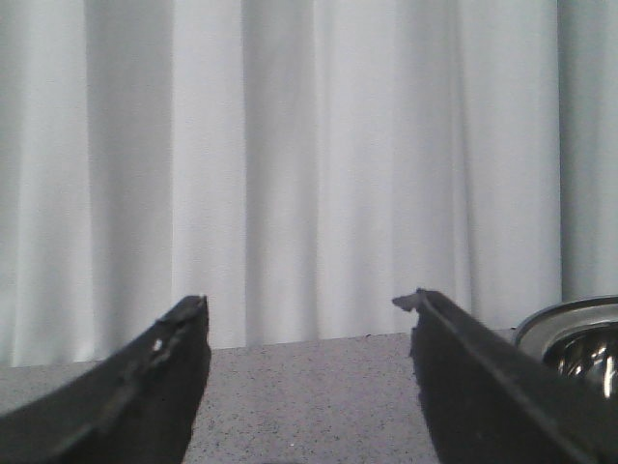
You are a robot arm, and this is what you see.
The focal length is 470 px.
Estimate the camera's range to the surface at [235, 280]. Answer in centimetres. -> 61.1 cm
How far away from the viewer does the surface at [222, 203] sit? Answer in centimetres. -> 59.4 cm
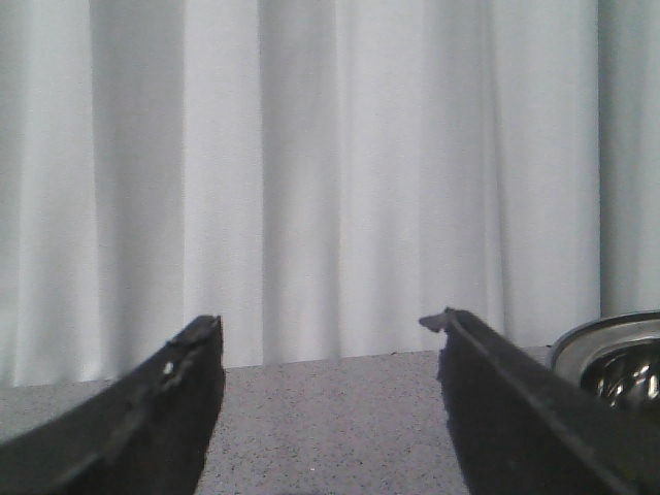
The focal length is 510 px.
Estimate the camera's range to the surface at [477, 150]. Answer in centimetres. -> 60.0 cm
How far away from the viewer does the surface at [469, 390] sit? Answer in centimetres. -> 9.4 cm
